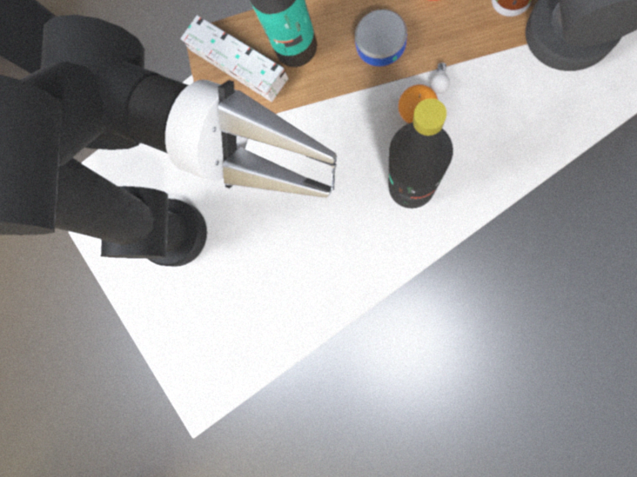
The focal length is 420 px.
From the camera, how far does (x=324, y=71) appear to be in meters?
0.733

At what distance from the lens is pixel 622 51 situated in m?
0.660

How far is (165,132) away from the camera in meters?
0.350

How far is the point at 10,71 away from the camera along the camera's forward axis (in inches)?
76.23

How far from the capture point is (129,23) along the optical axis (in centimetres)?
186.4

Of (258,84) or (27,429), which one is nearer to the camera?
(258,84)

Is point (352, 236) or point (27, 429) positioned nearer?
point (352, 236)

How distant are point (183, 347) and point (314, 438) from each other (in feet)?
3.339

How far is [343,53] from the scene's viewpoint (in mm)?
731

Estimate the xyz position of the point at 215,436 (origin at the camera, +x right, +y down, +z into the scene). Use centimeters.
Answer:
(-39.0, 75.3, 161.4)

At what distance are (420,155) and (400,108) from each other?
0.232 m

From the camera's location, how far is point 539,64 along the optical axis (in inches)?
26.71

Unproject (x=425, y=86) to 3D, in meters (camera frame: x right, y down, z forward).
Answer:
(0.166, -0.236, 0.653)

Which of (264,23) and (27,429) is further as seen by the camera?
(27,429)

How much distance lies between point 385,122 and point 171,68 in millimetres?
1427

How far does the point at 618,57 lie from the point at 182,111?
687mm

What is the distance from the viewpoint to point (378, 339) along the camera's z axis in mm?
1555
